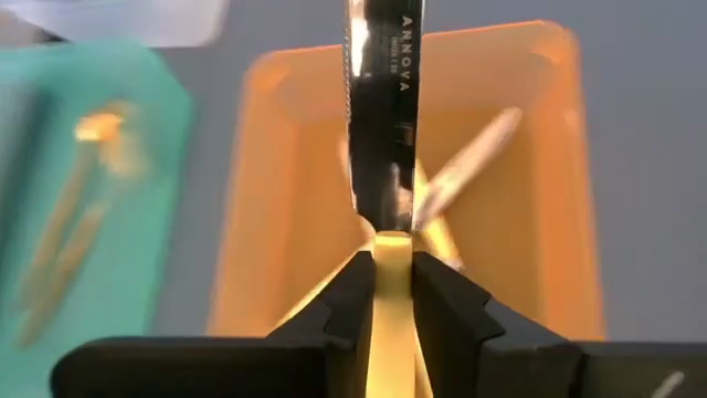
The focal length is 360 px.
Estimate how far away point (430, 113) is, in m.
0.258
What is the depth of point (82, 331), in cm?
28.6
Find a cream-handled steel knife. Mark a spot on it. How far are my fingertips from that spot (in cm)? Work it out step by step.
Where the fingertips would meet: pixel (389, 265), depth ≈ 11.0 cm
Cream-handled steel knife: pixel (380, 166), depth ≈ 9.5 cm
Ahead = object depth − fingertip depth = 9.5 − 11.0 = -1.5 cm
Right of the fingertips ≈ -0.4 cm
Down from the fingertips ≈ -2.9 cm
Total distance = √(ahead² + right² + down²) = √((-1.5)² + (-0.4)² + (-2.9)²) = 3.3 cm
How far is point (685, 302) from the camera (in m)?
0.194
